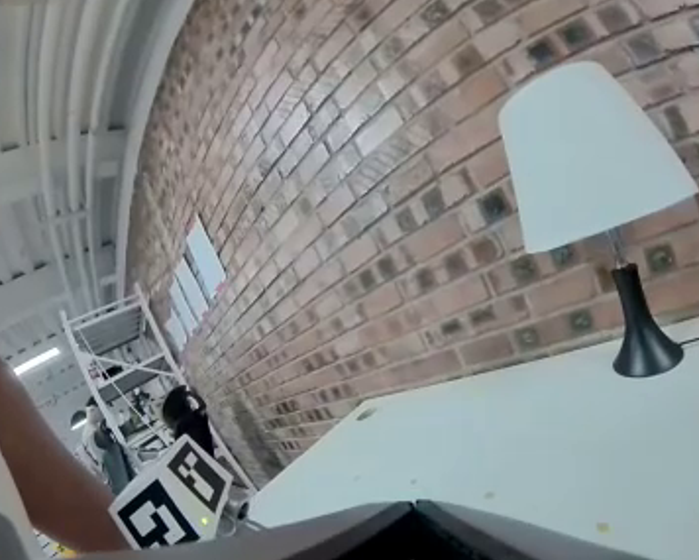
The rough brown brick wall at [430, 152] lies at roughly 53.6cm from the camera.
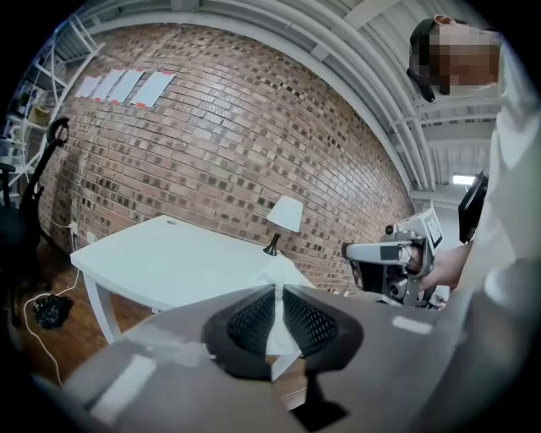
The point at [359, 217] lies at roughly 122.9cm from the camera.
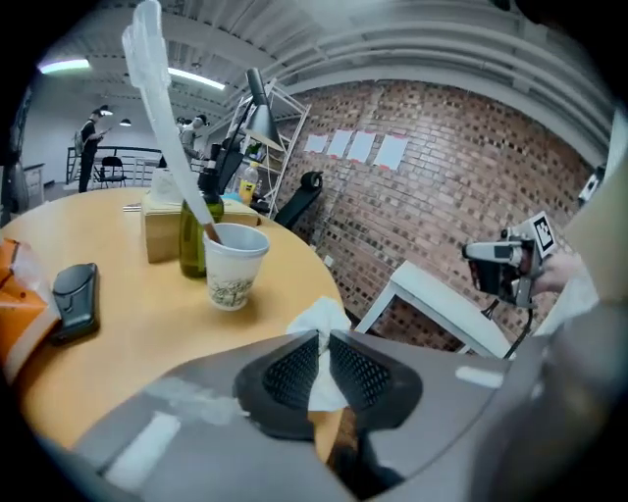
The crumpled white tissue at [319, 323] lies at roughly 11.5cm from the camera.
